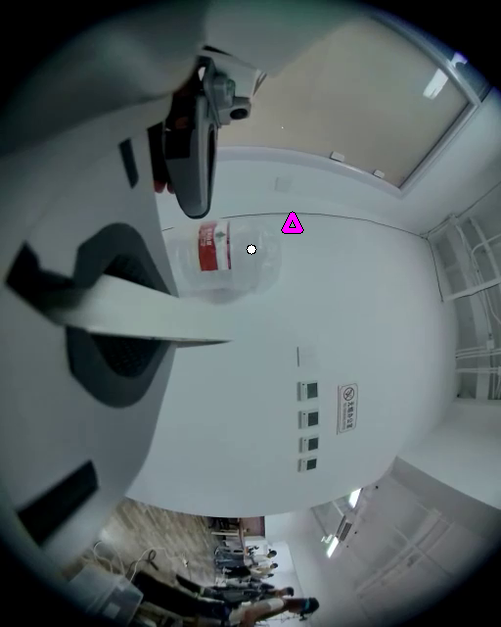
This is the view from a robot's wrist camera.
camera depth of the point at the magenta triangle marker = 761 millimetres
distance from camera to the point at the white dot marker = 426 millimetres
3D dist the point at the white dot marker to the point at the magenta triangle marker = 531 millimetres
